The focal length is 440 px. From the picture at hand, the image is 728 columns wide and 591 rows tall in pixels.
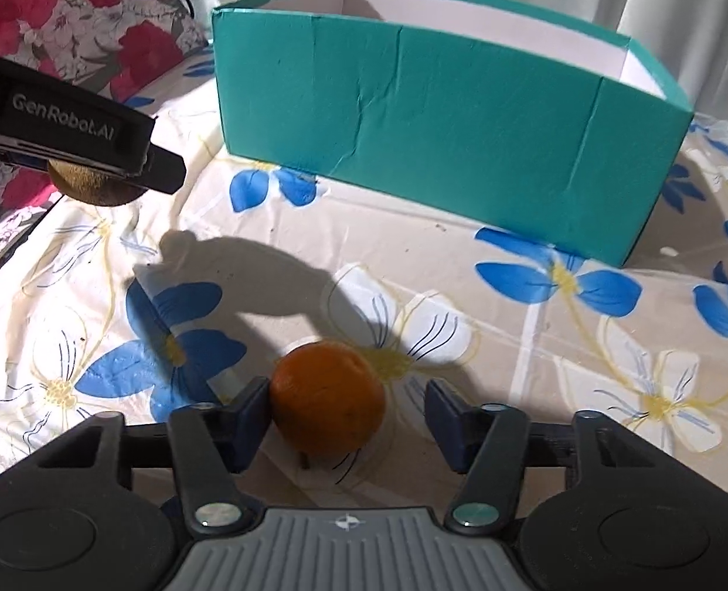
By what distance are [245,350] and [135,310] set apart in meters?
0.066

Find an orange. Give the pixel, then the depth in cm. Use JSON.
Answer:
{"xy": [326, 398], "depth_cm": 12.1}

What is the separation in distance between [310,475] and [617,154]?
0.692 ft

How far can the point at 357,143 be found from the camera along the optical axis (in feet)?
0.826

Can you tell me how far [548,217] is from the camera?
237mm

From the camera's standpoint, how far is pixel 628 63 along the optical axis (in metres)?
0.293

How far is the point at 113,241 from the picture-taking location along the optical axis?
0.765 feet

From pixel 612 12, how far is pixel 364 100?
1.500ft

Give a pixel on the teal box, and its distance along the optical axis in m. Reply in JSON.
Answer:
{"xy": [429, 123], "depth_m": 0.225}

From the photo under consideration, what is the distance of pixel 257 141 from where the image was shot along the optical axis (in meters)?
0.280

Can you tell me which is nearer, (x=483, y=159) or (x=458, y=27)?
(x=483, y=159)

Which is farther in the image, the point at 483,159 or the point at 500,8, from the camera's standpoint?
the point at 500,8

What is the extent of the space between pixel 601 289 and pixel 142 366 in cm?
24.6

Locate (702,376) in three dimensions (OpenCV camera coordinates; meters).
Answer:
(0.190, 0.047, 0.188)

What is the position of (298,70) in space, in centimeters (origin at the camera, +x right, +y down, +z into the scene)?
(-3.7, -13.1, 22.9)

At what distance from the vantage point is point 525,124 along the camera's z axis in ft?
0.669

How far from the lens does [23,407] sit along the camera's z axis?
0.157 metres

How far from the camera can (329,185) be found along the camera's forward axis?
276mm

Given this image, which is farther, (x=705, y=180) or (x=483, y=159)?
(x=705, y=180)
